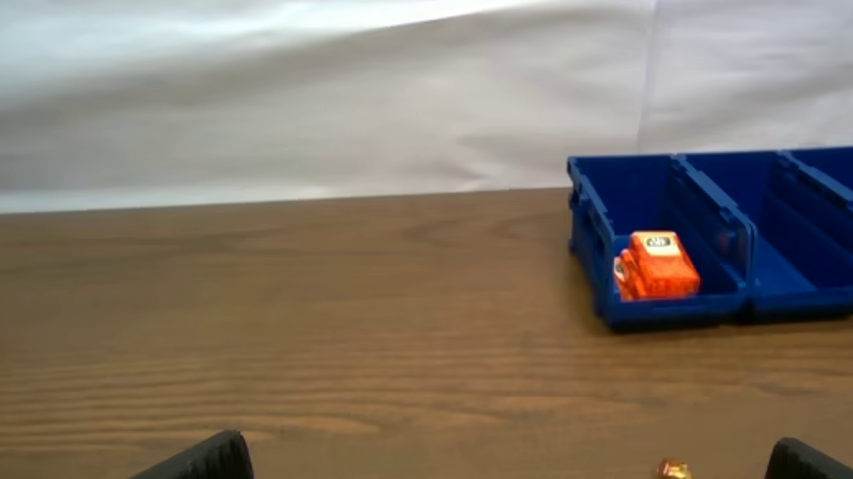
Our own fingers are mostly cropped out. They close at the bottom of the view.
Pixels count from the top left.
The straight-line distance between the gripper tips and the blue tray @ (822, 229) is 41.8 cm.
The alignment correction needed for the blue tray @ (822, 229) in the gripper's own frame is 23.6 cm to the right and 8.3 cm down.
